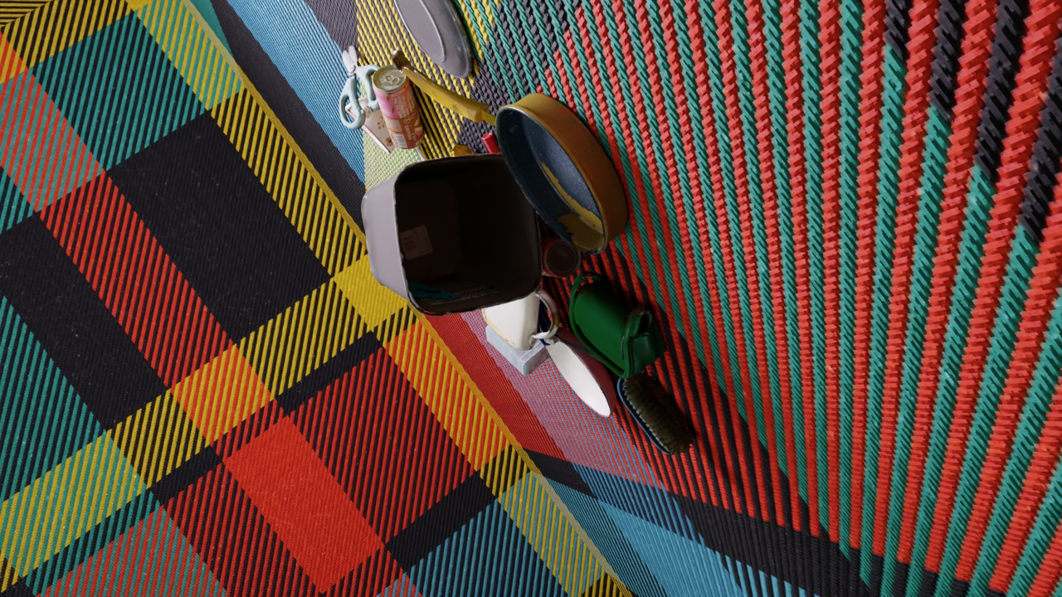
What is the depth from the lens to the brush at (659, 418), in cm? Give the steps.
Opposite edges: (629, 377), (686, 450)
Actual size across the view: about 13.7 cm
Size in pixels = sqrt((686 - 629)^2 + (450 - 377)^2) = 93 px
Focal length: about 760 px
Distance from the camera = focal length * actual size / size in pixels = 760 * 13.7 / 93 = 112.0 cm
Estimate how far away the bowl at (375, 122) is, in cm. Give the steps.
Opposite edges: (363, 97), (386, 152)
Actual size across the view: about 10.9 cm
Size in pixels = sqrt((386 - 363)^2 + (152 - 97)^2) = 60 px
Distance from the camera = focal length * actual size / size in pixels = 760 * 10.9 / 60 = 138.1 cm
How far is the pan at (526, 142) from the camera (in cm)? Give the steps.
Opposite edges: (398, 51), (592, 252)
Actual size across the view: about 32.6 cm
Size in pixels = sqrt((592 - 398)^2 + (252 - 51)^2) = 279 px
Distance from the camera = focal length * actual size / size in pixels = 760 * 32.6 / 279 = 88.8 cm
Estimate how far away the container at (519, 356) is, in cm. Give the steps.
Opposite edges: (487, 325), (534, 370)
Actual size across the view: about 12.7 cm
Size in pixels = sqrt((534 - 487)^2 + (370 - 325)^2) = 65 px
Distance from the camera = focal length * actual size / size in pixels = 760 * 12.7 / 65 = 148.5 cm
